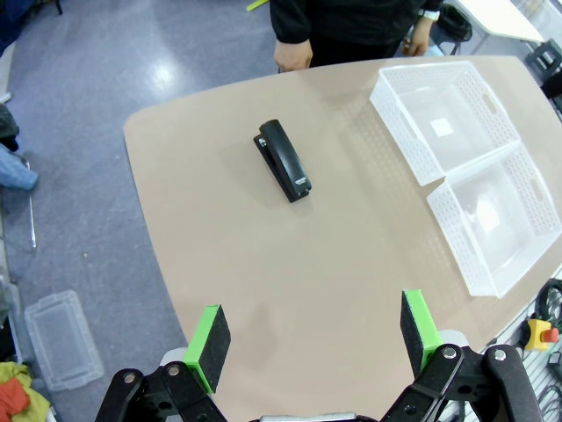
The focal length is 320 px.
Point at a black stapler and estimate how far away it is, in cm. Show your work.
Location: (272, 141)
Opposite edges: (262, 125), (303, 196)
Span in the image = √((303 − 262)² + (196 − 125)²) = 82 px
Actual span ≈ 11.7 cm
Distance from the camera = focal length × actual span / span in the image = 320 × 11.7 / 82 = 45.7 cm
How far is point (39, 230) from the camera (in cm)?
121.6
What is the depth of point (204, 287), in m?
0.411
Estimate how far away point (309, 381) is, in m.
0.397
